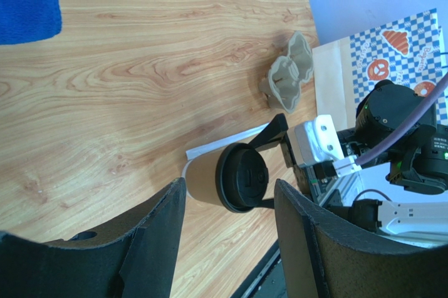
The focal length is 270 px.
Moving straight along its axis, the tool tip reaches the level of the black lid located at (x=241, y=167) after 111 mm.
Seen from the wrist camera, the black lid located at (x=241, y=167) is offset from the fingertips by 12 mm to the right.
